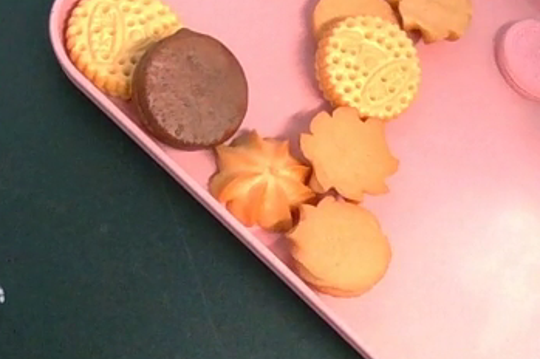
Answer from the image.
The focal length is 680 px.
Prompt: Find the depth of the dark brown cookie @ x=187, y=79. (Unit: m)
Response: 0.249 m.

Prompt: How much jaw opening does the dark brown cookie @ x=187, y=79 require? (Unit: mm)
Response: 44 mm.

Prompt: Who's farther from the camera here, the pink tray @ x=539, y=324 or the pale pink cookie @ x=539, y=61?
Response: The pale pink cookie.

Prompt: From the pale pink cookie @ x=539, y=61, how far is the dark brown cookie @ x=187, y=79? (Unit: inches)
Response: 7.3 in.

